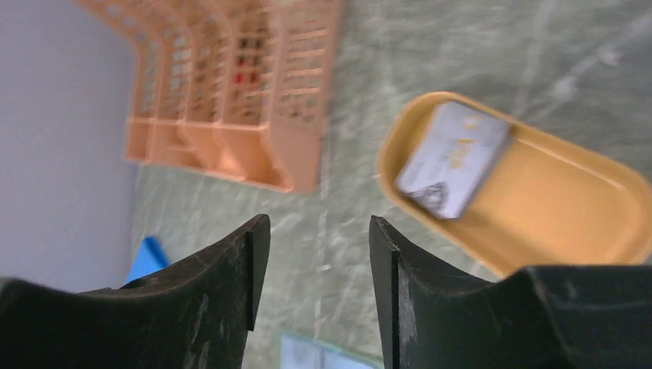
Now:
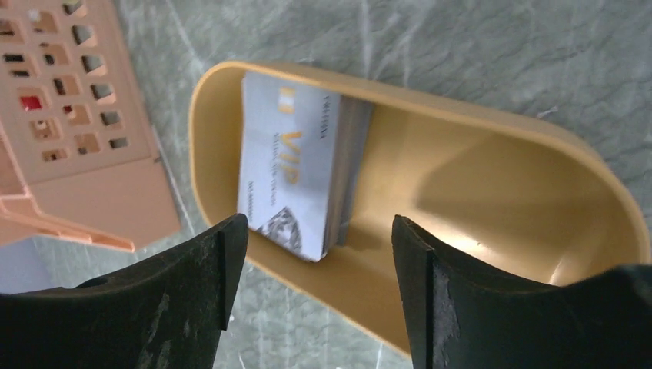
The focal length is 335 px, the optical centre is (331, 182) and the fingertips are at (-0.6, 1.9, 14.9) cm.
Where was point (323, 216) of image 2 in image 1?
[464, 193]
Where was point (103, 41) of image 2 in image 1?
[326, 54]
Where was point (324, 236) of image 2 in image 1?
[459, 205]
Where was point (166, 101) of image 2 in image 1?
[348, 104]
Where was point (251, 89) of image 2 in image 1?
[447, 111]
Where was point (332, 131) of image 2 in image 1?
[495, 144]
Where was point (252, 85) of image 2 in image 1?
[449, 109]
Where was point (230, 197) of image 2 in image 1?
[395, 170]
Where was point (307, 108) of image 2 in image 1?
[482, 129]
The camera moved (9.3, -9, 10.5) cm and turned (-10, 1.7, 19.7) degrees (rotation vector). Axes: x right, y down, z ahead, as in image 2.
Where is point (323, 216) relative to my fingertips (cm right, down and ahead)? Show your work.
In image 1: (464, 193)
Lens distortion: small
With the camera's turn undone = (464, 193) rotated by (10, -1.7, -19.7) degrees = (441, 91)
Disparity in y = 91 - 216 = -125 px
Pixels from centre = 91 - 182 = -91 px
Depth = (focal length × move down - pixels from centre × move ahead) / disparity = (335 × (-9) - (-91) × 10.5) / (-125) = (-3015 - (-955.5)) / (-125) = -2059.5 / (-125) = 16.5 cm
Right of the camera = (x - centre x) × depth / focal length = (323 - 331) × 16.5 / 335 = -0.4 cm
Down from the camera = (y - centre y) × depth / focal length = (216 - 182) × 16.5 / 335 = 1.7 cm
From the fingertips = (right, down, depth) - fingertips = (-0.4, 1.7, 16.5) - (-0.6, 1.9, 14.9) = (0.2, -0.2, 1.6) cm
Between the fingers? maybe
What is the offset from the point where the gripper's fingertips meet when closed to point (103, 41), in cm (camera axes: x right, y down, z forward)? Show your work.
In image 1: (326, 54)
Lens distortion: small
With the camera's turn undone = (326, 54) rotated by (10, -1.7, -19.7) degrees = (258, -6)
Disparity in x = 258 - 103 = 155 px
Pixels from centre = 258 - 331 = -73 px
Depth = (focal length × move right - pixels from centre × move ahead) / disparity = (335 × 9.3 - (-73) × 10.5) / 155 = (3115.5 - (-766.5)) / 155 = 3882 / 155 = 25.0 cm
Right of the camera ≈ -17.3 cm
Down from the camera ≈ -10.8 cm
From the fingertips = (right, down, depth) - fingertips = (-17.3, -10.8, 25.0) - (-0.6, 1.9, 14.9) = (-16.7, -12.7, 10.1) cm
Between the fingers? no
